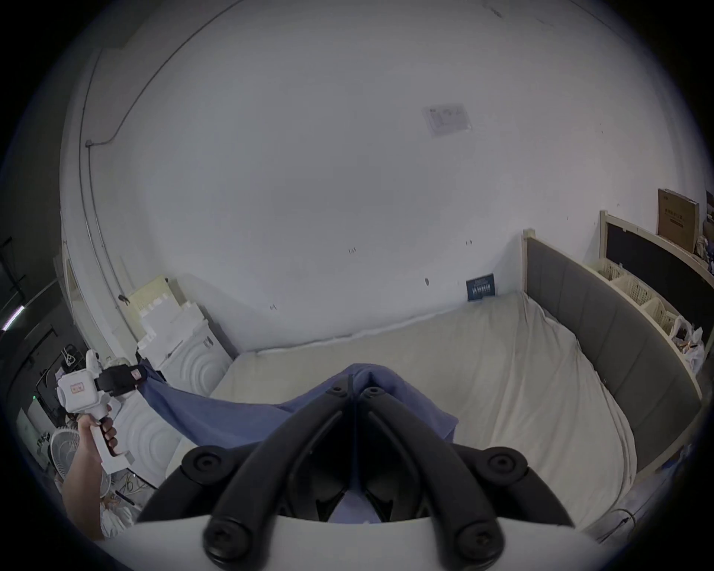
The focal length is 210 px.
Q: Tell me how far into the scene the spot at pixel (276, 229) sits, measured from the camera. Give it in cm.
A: Around 110.0cm
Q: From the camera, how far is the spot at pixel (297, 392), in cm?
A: Around 92.1cm
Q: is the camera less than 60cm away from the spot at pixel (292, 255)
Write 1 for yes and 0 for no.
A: 0
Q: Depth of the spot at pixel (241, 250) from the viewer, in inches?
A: Around 46.5in
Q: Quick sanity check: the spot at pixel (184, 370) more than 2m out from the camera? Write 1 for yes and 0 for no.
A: 0
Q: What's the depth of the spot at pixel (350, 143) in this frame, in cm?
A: Around 86.4cm
